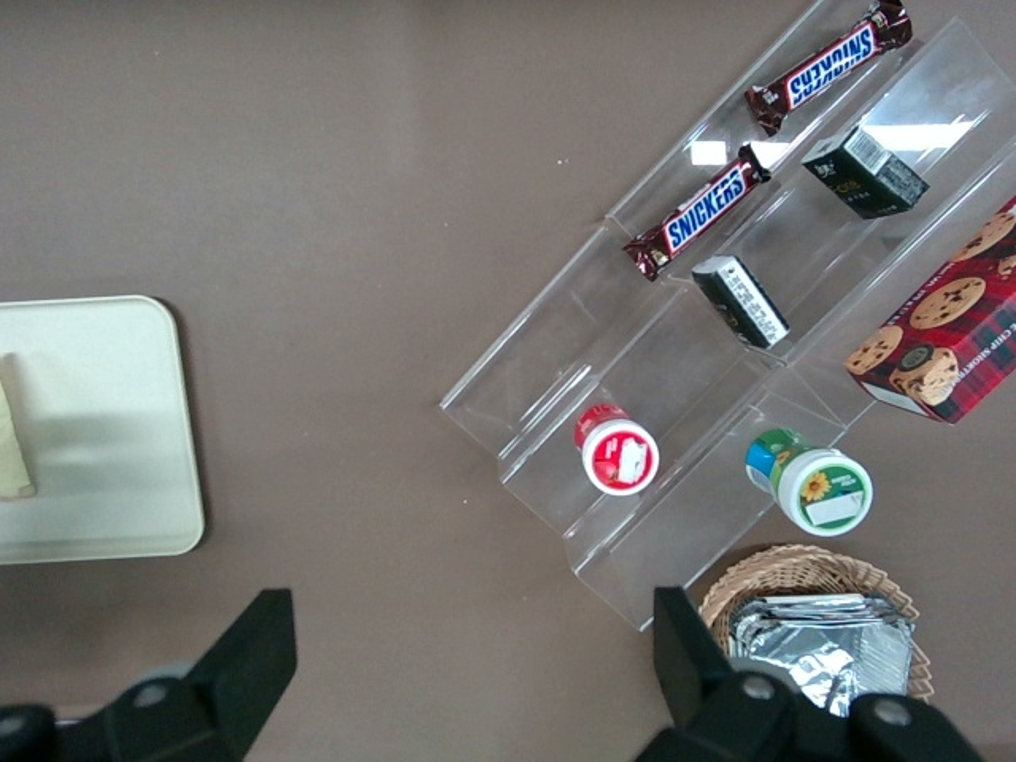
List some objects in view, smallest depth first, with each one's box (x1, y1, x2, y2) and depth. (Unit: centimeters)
- white green lidded container: [746, 429, 873, 537]; 38.4 cm
- white green lidded container: [575, 403, 660, 497]; 40.1 cm
- small black box: [692, 256, 789, 349]; 43.9 cm
- small black box: [803, 127, 929, 219]; 44.1 cm
- chocolate bar: [624, 144, 770, 281]; 49.3 cm
- clear plastic organizer: [441, 21, 1016, 627]; 59.6 cm
- wicker basket: [700, 545, 933, 702]; 61.1 cm

